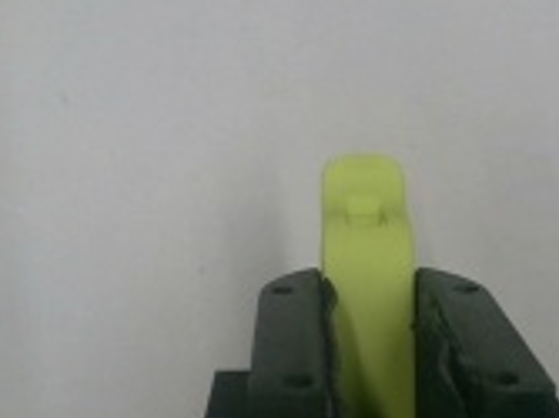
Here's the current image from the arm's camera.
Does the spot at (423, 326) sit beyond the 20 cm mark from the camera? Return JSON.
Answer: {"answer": false}
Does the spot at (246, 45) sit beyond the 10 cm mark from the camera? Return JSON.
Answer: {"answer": true}
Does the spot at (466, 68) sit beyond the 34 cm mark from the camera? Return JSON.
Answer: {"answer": false}
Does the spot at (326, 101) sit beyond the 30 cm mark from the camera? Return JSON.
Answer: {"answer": false}
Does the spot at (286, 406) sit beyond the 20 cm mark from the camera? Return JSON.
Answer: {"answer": false}
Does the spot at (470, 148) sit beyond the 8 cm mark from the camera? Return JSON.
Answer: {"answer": true}
